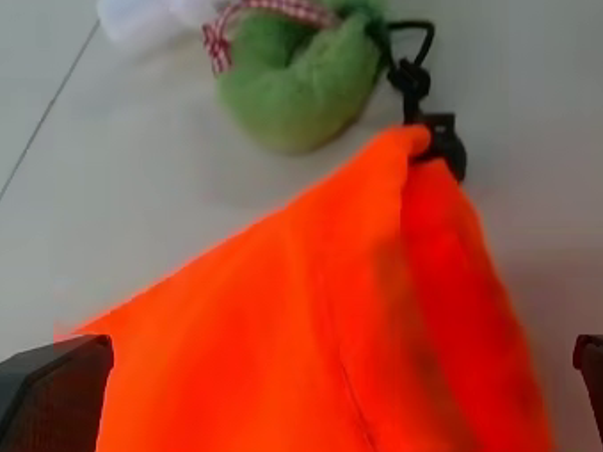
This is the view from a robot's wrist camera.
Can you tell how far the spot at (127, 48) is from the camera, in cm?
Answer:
I'd say 30 cm.
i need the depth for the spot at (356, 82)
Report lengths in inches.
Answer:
About 8 in from the camera.
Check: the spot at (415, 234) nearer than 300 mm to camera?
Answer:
yes
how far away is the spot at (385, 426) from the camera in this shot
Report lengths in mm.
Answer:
I'd say 110 mm.
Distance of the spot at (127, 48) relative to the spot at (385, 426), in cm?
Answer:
They're about 23 cm apart.
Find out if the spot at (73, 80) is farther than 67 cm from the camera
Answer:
no
